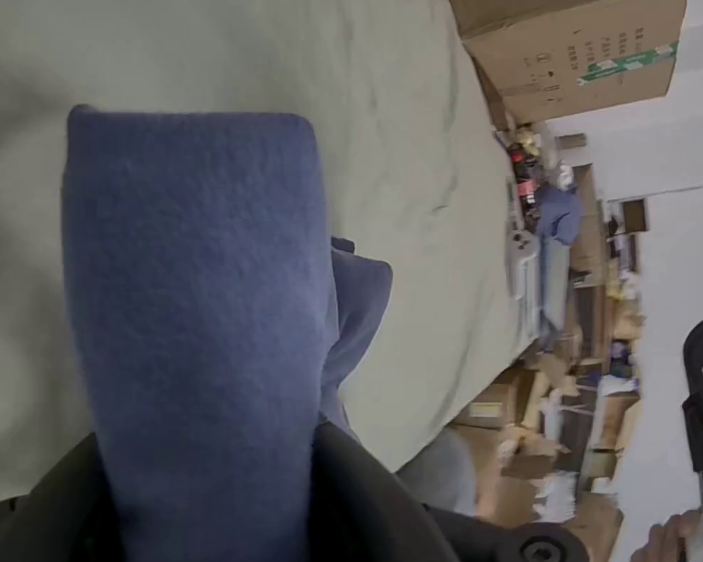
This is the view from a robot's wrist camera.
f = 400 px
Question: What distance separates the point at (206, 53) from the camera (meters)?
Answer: 0.177

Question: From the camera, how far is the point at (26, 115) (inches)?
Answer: 4.1

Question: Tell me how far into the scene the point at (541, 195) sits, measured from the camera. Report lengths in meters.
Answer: 1.055

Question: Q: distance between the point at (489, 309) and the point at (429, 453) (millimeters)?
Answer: 280

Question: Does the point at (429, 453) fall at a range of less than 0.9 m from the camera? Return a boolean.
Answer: true

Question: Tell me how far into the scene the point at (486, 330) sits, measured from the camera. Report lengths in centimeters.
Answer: 60.4

